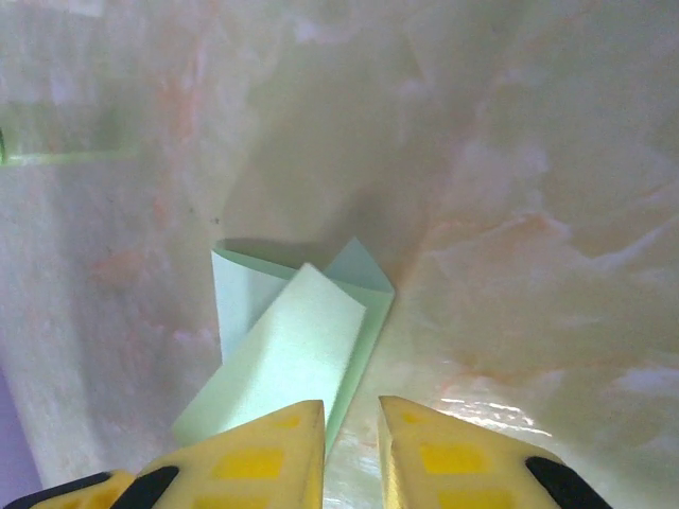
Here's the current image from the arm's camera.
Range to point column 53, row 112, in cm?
22.9 cm
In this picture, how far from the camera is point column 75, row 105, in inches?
8.2 in
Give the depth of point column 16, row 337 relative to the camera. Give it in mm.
437 mm
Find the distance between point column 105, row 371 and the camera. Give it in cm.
27.5 cm
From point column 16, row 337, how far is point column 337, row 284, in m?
0.484 m
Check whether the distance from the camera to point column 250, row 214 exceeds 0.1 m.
yes
